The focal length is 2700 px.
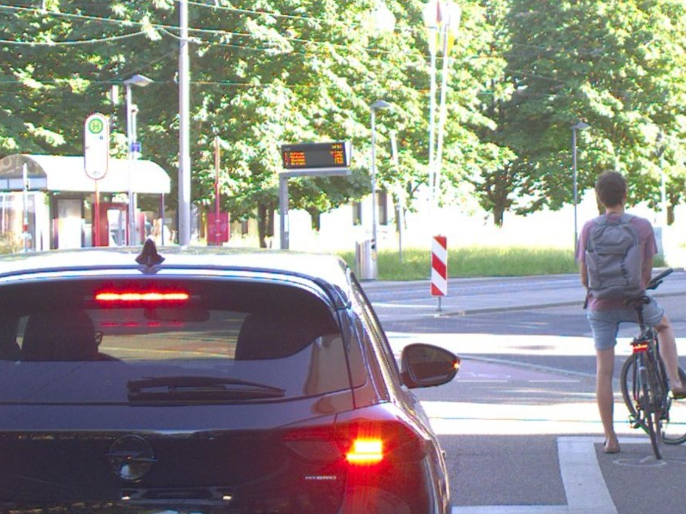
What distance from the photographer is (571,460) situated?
17.5 meters

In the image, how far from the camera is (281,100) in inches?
2974

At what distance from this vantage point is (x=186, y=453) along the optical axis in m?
6.94

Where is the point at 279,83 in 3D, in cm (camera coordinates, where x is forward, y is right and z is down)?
(7660, -179, -490)

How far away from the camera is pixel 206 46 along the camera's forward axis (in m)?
74.5

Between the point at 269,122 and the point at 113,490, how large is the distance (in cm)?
7000

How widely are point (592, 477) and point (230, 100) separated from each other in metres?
60.3

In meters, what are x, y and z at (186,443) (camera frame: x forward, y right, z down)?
(6.97, -0.41, 0.48)

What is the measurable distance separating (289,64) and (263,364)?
70914mm

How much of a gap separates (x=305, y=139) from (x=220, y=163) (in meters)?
2.58

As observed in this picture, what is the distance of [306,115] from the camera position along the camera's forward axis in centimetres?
7609

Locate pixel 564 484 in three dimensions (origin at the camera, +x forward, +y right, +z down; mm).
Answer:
(15959, 1312, 1339)

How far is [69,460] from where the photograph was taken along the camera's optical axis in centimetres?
695

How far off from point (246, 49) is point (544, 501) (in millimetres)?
62262

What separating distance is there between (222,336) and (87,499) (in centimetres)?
63

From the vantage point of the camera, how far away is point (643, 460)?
1745 cm

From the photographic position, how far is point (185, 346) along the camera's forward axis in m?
7.28

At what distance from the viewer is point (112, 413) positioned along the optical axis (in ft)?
22.8
